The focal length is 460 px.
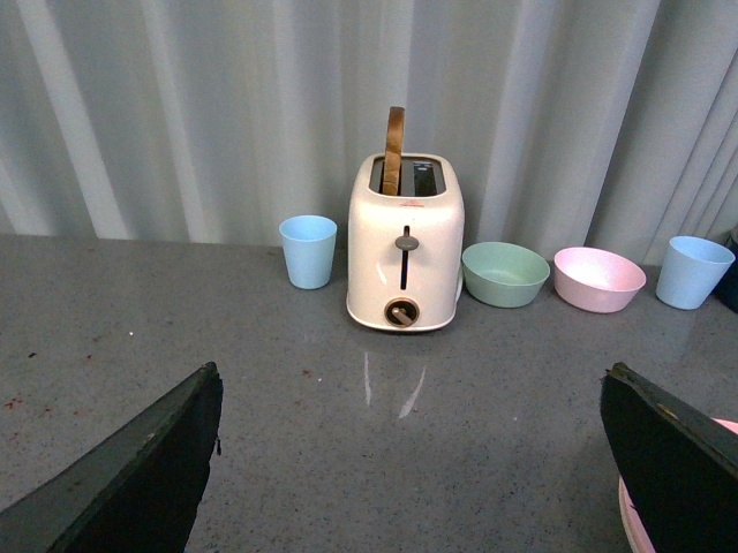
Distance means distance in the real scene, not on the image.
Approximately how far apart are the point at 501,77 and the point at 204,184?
0.450 m

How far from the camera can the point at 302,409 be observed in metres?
0.457

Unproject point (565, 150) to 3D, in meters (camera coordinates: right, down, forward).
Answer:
(0.273, -0.185, 0.634)

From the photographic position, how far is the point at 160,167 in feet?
2.350

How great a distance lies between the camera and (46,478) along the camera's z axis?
38.3 cm

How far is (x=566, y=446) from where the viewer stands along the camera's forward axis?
1.399ft

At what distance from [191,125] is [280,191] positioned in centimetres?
15.3

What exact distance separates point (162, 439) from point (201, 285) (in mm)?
608

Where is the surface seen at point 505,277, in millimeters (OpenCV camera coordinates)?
(204, -9, 685)

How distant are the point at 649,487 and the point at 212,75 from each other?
687 millimetres

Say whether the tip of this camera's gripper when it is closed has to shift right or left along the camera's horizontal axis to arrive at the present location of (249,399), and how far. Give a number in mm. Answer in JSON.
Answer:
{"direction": "left", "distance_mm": 129}

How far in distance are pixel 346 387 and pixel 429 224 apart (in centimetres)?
19.2

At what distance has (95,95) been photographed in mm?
632

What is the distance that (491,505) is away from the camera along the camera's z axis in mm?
374

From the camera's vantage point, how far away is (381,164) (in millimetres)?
626

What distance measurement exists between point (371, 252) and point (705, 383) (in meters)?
0.397

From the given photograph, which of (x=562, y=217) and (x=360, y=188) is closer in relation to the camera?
(x=360, y=188)

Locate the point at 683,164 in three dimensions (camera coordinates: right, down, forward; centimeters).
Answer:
(43.1, -16.3, 62.3)

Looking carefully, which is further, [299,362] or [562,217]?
[562,217]

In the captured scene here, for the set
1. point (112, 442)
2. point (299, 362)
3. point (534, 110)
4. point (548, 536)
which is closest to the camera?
point (112, 442)

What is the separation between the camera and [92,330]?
1.818 ft

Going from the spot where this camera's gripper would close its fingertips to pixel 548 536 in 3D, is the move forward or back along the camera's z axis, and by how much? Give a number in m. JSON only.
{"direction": "forward", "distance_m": 0.250}

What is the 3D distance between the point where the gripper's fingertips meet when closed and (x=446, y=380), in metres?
0.412

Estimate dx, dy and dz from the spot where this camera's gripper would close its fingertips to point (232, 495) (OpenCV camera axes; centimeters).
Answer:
(-12.0, 15.3, 27.3)

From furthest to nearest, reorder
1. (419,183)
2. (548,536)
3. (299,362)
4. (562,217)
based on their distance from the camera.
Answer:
(562,217), (419,183), (299,362), (548,536)

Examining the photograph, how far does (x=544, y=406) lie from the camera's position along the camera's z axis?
470mm

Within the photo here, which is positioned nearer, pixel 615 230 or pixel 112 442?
pixel 112 442
